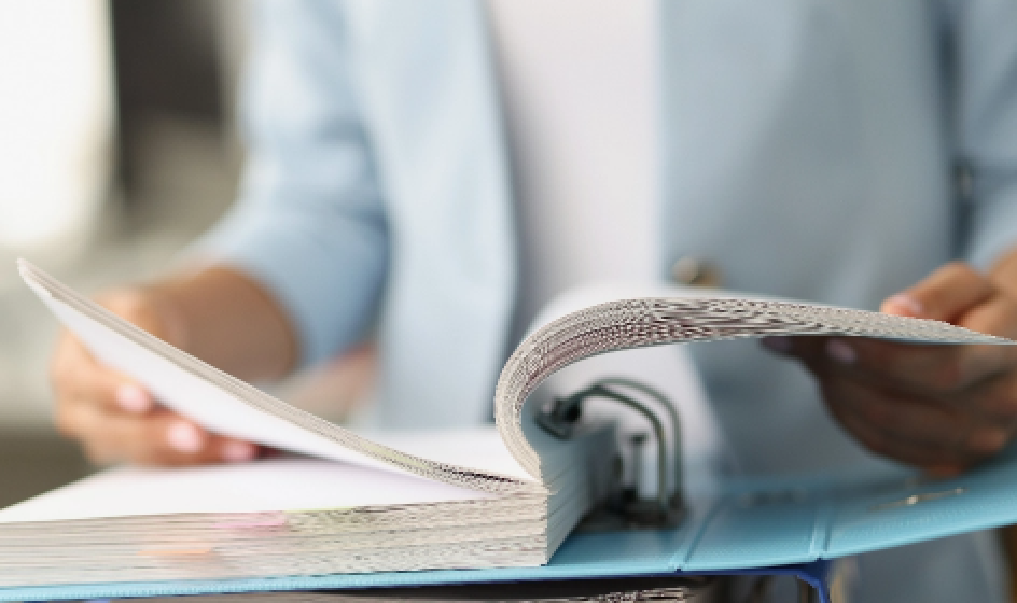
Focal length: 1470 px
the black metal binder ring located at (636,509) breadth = 51mm
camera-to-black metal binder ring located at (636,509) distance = 556mm
